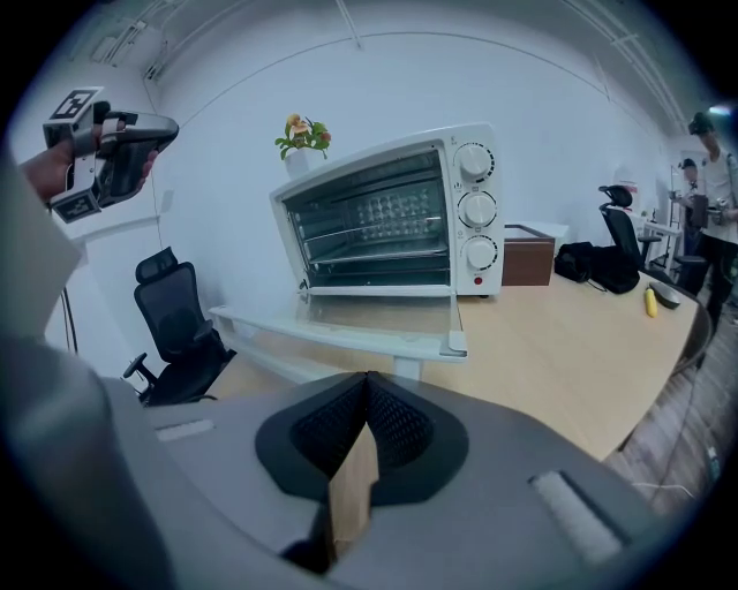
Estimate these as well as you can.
Operator: Range to the point at <415, 304>? In inches, please.
Robot: 12.4 inches
Operator: Quick one: depth of the oven at <385, 225>? In inches, please.
Robot: 19.6 inches
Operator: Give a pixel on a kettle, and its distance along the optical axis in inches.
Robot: Not in this picture
